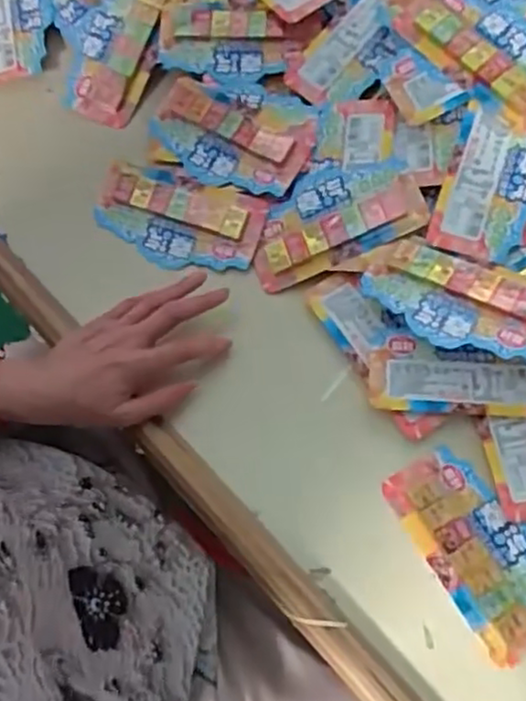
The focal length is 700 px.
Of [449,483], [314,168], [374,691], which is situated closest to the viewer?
[374,691]

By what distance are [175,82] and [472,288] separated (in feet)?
1.06

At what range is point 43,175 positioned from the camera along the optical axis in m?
0.62

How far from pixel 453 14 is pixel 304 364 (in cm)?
31.3

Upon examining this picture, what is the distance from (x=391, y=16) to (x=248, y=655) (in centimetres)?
53.5

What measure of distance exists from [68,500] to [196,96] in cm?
35.6

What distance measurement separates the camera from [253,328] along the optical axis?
1.896 feet

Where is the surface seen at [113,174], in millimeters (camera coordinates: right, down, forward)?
(-131, -154, 606)

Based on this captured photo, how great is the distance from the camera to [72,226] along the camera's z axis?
23.99 inches

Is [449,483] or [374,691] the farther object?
[449,483]

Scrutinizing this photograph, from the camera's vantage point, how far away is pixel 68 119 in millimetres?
639

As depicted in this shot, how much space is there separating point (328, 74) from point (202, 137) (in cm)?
12.2

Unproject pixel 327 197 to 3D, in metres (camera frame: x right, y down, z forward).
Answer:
(0.053, -0.128, 0.578)

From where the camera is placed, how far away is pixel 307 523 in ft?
1.78

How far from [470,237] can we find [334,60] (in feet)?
0.65

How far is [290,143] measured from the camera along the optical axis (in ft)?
1.91

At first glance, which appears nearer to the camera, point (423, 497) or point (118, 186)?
point (423, 497)

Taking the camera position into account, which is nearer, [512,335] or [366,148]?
[512,335]

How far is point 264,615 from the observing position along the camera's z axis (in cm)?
57.6

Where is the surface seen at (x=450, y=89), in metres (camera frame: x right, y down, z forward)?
(0.152, -0.211, 0.556)

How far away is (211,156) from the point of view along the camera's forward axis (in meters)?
0.60

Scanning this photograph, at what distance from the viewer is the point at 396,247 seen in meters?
0.55

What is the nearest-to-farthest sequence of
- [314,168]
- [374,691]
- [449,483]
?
[374,691] < [449,483] < [314,168]
